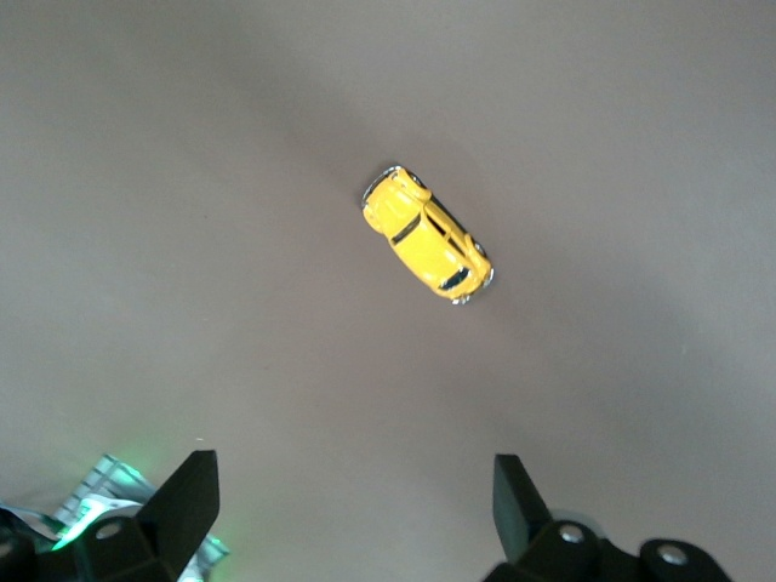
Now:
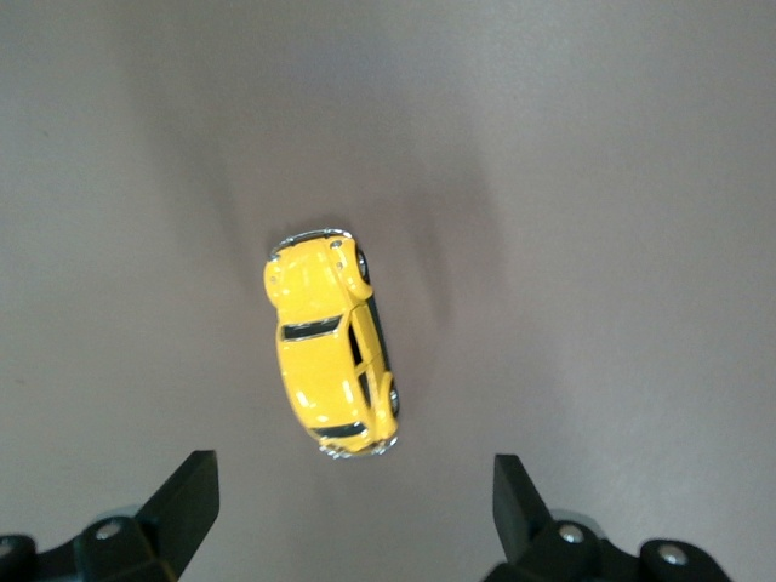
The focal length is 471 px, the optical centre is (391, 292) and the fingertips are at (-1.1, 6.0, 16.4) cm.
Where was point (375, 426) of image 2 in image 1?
[475, 267]
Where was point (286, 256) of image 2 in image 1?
[371, 200]
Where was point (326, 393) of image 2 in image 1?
[437, 263]
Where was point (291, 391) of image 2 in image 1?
[419, 274]
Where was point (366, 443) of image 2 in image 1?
[476, 282]
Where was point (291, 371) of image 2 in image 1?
[411, 262]
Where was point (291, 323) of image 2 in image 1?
[395, 234]
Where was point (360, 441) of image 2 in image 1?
[471, 282]
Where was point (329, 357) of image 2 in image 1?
[426, 240]
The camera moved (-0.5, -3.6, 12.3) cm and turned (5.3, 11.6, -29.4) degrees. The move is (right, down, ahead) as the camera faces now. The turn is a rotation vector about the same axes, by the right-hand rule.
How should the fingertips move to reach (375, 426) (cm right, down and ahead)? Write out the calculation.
Match in image 1: (475, 267)
Lens distortion: small
With the camera's turn undone = (475, 267) rotated by (-5.3, -11.6, 29.4) degrees = (373, 329)
Shift in y = 329 - 426 = -97 px
Pixels from centre = 329 - 292 = 37 px
Depth = (focal length * move down - pixels from centre * move ahead) / shift = (471 * (-3.6) - 37 * 12.3) / (-97) = (-1695.6 - 455.1) / (-97) = -2150.7 / (-97) = 22.2 cm
Right of the camera = (x - centre x) * depth / focal length = (375 - 391) * 22.2 / 471 = -0.8 cm
Down from the camera = (y - centre y) * depth / focal length = (426 - 292) * 22.2 / 471 = 6.3 cm
Offset = (right, down, depth) - fingertips = (-0.8, 6.3, 22.2) - (-1.1, 6.0, 16.4) = (0.3, 0.3, 5.8) cm
Between the fingers? no
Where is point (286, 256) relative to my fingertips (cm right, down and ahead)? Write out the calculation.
Match in image 1: (371, 200)
Lens distortion: small
With the camera's turn undone = (371, 200) rotated by (-5.3, -11.6, 29.4) degrees = (316, 219)
Shift in y = 219 - 256 = -37 px
Pixels from centre = 219 - 292 = -73 px
Depth = (focal length * move down - pixels from centre * move ahead) / shift = (471 * (-3.6) - (-73) * 12.3) / (-37) = (-1695.6 - (-897.9)) / (-37) = -797.7 / (-37) = 21.6 cm
Right of the camera = (x - centre x) * depth / focal length = (286 - 391) * 21.6 / 471 = -4.8 cm
Down from the camera = (y - centre y) * depth / focal length = (256 - 292) * 21.6 / 471 = -1.7 cm
Offset = (right, down, depth) - fingertips = (-4.8, -1.7, 21.6) - (-1.1, 6.0, 16.4) = (-3.7, -7.7, 5.2) cm
Between the fingers? no
